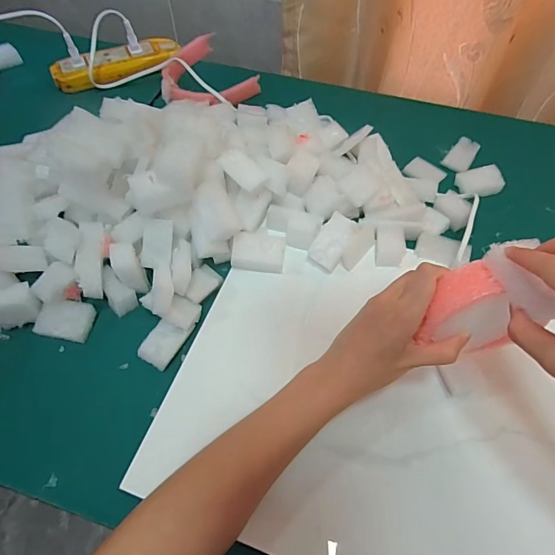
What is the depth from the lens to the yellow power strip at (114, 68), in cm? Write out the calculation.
Opposite edges: (52, 78), (179, 48)
Actual size across the view: about 18.9 cm
Apparent size = sqrt((179 - 52)^2 + (78 - 48)^2) = 130 px
Focal length: about 400 px
Depth = focal length * actual size / apparent size = 400 * 18.9 / 130 = 58.2 cm
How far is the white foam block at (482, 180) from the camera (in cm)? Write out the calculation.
Opposite edges: (457, 187), (503, 176)
Actual size across the view: about 5.6 cm
Apparent size = sqrt((503 - 457)^2 + (187 - 176)^2) = 47 px
Depth = focal length * actual size / apparent size = 400 * 5.6 / 47 = 47.7 cm
